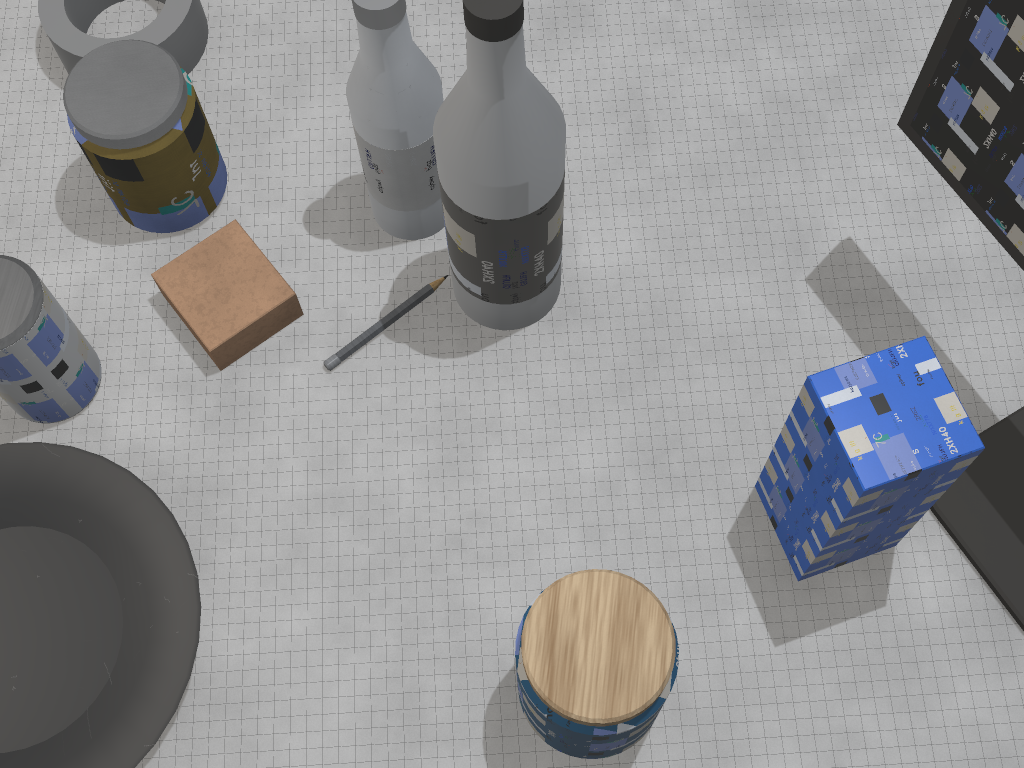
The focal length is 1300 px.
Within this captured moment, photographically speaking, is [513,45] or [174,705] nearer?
[513,45]

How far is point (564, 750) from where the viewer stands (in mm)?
765

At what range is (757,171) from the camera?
0.941 m

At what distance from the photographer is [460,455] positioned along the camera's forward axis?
859 mm

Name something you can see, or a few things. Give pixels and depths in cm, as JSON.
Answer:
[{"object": "box", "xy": [865, 456], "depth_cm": 66.1}, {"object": "pencil", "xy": [382, 324], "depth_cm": 89.0}]

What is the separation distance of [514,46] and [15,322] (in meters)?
0.344

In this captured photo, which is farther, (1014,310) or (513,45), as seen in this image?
(1014,310)

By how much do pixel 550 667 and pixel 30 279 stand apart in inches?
15.27

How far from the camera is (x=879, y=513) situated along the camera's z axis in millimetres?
718

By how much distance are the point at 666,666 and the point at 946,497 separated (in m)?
0.261

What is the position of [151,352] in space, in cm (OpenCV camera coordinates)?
(-24.9, -2.2, 89.3)

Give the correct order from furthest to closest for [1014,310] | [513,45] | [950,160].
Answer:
1. [1014,310]
2. [950,160]
3. [513,45]

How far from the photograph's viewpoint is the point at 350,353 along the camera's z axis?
0.884m

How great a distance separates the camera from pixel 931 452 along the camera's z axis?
661 millimetres

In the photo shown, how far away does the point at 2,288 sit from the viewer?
2.548 ft

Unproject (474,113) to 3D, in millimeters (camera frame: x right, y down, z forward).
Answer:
(-20, -145, 695)

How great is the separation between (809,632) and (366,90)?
43.1cm

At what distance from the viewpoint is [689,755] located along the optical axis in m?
0.781
